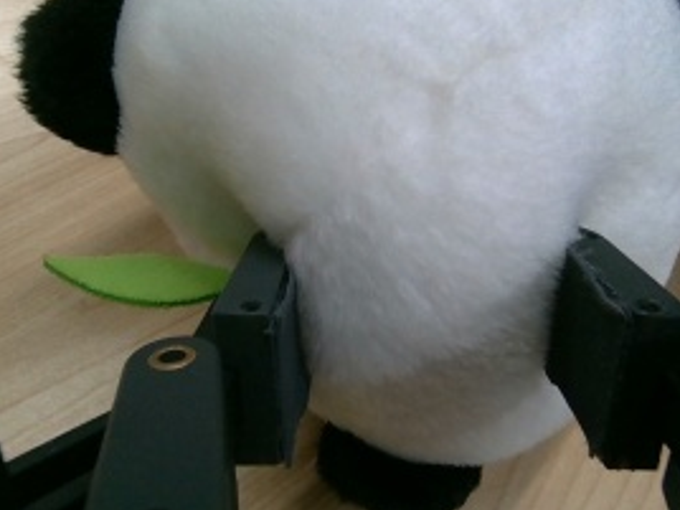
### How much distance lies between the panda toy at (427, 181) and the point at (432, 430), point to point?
4.4 cm

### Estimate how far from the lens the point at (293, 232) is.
8.6 cm

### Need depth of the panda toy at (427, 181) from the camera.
7.6 cm

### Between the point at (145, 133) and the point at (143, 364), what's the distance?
4.1 cm

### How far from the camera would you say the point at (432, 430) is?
9.4 cm

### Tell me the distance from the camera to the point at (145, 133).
9.3 cm

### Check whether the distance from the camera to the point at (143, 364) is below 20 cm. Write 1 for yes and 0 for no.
1

